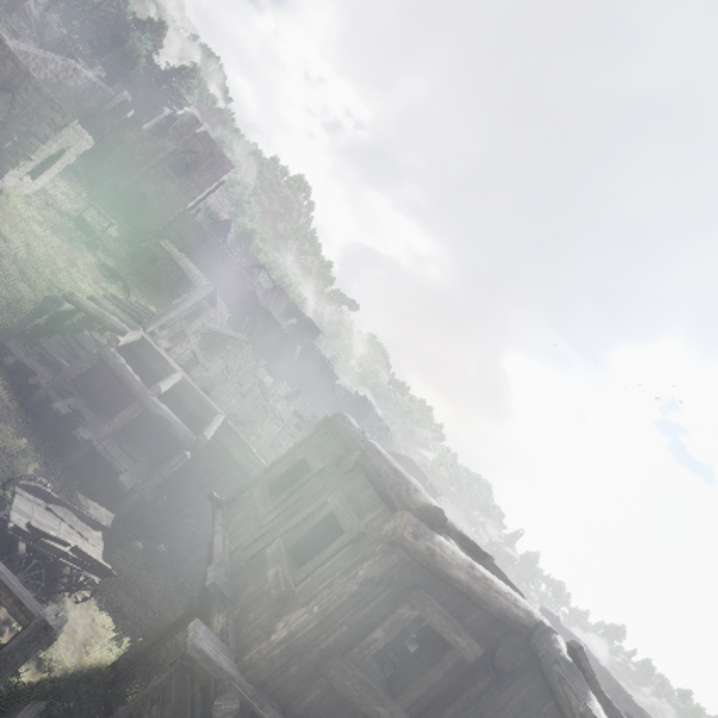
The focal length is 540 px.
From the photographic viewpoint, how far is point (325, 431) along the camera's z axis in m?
10.7

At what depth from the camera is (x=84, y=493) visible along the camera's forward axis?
57.9 feet

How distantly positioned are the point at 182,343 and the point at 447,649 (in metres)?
17.2

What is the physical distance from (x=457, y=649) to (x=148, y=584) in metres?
14.3

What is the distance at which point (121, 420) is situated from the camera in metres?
17.7

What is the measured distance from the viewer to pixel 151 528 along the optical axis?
2005 centimetres

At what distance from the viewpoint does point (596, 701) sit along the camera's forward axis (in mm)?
6670

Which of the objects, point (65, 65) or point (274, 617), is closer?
point (274, 617)

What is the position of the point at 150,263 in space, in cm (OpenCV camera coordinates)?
(-1661, -755, 4079)

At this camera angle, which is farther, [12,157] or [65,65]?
[65,65]

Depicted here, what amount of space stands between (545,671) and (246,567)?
13.6ft

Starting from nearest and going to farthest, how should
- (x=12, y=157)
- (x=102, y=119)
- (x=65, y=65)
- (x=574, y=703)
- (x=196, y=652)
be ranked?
(x=196, y=652), (x=574, y=703), (x=12, y=157), (x=65, y=65), (x=102, y=119)

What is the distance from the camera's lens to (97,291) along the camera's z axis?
105 feet

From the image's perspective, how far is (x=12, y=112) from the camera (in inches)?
1024

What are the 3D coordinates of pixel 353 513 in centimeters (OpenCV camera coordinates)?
(-13, 211, 773)

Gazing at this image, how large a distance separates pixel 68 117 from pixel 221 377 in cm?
1749

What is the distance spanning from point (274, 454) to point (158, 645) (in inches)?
374

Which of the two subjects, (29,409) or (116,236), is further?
(116,236)

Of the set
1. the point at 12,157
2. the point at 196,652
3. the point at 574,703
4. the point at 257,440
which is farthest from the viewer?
the point at 12,157

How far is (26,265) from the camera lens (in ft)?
80.7

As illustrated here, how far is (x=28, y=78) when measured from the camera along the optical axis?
2597cm

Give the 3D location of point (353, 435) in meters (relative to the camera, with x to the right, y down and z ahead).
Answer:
(-0.16, 1.31, 9.73)

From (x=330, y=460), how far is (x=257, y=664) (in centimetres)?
349
